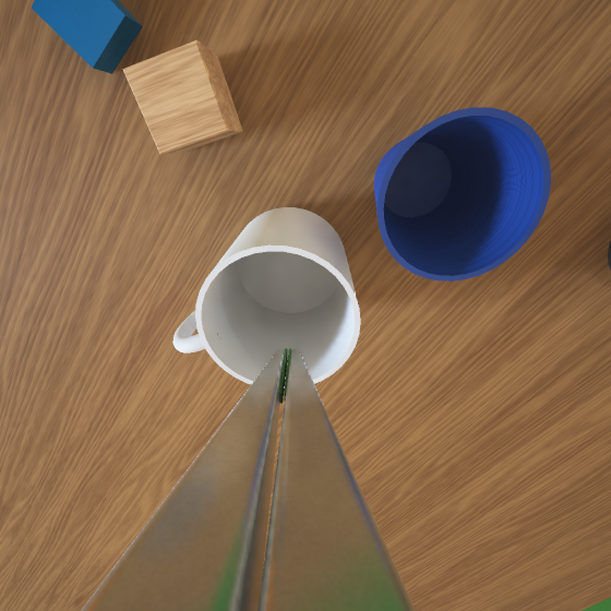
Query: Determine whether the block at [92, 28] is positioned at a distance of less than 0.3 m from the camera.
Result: yes
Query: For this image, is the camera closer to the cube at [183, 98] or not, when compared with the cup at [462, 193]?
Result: yes
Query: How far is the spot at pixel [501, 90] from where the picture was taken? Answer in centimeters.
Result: 21.2
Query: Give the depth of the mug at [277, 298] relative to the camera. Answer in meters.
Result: 0.275
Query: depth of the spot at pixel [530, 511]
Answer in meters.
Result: 0.389
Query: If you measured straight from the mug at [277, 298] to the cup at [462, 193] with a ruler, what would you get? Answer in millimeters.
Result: 149
